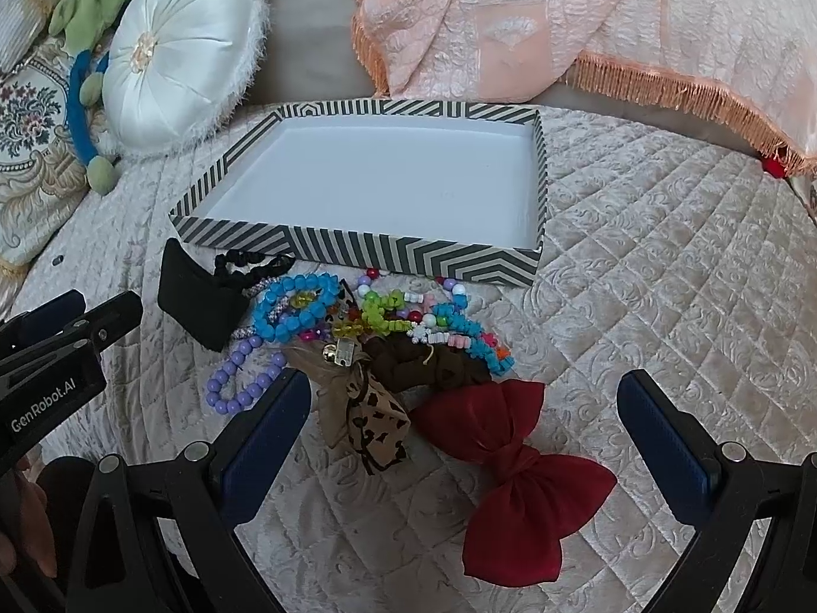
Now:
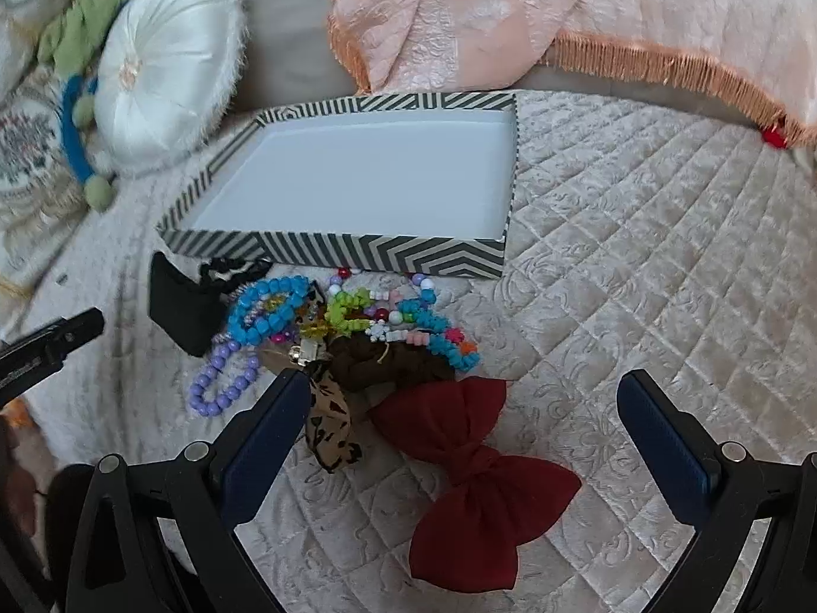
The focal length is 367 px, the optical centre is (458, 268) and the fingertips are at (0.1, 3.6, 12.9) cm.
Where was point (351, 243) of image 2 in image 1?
[386, 244]
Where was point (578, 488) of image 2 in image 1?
[614, 484]
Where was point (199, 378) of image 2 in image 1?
[217, 374]
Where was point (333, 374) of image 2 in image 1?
[375, 374]
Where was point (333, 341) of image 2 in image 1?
[367, 341]
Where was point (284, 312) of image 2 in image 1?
[316, 310]
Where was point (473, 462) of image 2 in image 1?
[517, 461]
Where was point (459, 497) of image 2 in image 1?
[505, 495]
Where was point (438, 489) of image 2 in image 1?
[477, 489]
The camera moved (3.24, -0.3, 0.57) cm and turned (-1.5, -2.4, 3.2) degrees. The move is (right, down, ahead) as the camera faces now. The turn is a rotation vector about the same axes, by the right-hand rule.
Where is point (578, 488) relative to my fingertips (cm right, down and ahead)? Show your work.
In image 1: (614, 484)
Lens distortion: too large to triangulate
Depth ≈ 13.5 cm
Right of the camera ≈ 5.3 cm
Down from the camera ≈ 9.7 cm
From the fingertips = (right, down, depth) - fingertips = (5.3, 9.7, 13.5) - (0.1, 3.6, 12.9) = (5.2, 6.1, 0.6) cm
Would closing now pinch that exact spot? no
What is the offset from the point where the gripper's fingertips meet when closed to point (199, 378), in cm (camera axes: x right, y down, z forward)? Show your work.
In image 1: (217, 374)
Lens distortion: too large to triangulate
Depth ≈ 19.7 cm
Right of the camera ≈ -17.7 cm
Down from the camera ≈ 7.5 cm
From the fingertips = (right, down, depth) - fingertips = (-17.7, 7.5, 19.7) - (0.1, 3.6, 12.9) = (-17.8, 3.9, 6.8) cm
Would closing now pinch that exact spot? no
